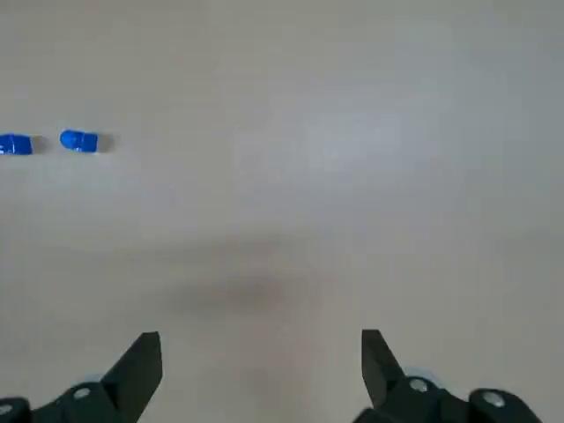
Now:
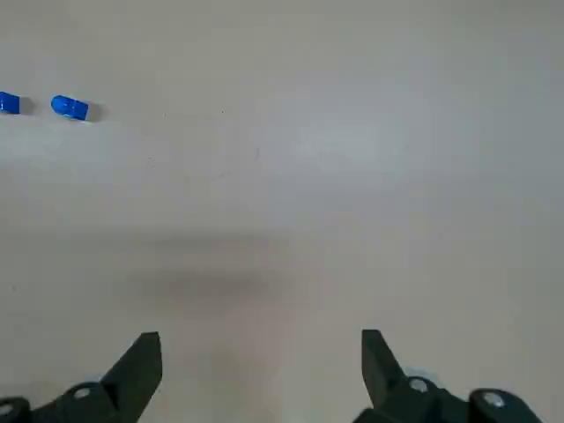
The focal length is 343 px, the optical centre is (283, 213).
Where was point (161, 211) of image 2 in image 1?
[181, 236]
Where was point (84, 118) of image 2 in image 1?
[94, 150]
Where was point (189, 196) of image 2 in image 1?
[207, 217]
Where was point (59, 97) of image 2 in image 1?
[67, 132]
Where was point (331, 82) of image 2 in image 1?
[343, 81]
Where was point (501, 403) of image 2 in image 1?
on the gripper
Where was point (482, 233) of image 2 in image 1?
[525, 222]
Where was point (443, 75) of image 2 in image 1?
[462, 58]
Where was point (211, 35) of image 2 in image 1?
[212, 49]
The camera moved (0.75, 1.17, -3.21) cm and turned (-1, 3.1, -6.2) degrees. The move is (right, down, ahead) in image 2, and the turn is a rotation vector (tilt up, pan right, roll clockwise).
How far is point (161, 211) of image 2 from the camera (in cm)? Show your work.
In image 1: (181, 236)
Lens distortion: small
Corrected for the turn = (181, 236) rotated by (1, -3.1, 6.2) degrees = (159, 218)
Disparity in y = 218 - 211 = 7 px, too small to triangulate
Depth by eye ≈ 62.8 cm
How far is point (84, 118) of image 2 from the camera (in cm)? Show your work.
In image 1: (94, 150)
Lens distortion: small
Corrected for the turn = (94, 150) rotated by (1, -3.1, 6.2) degrees = (77, 120)
Disparity in x = 77 - 84 = -7 px, too small to triangulate
Depth by eye ≈ 59.6 cm
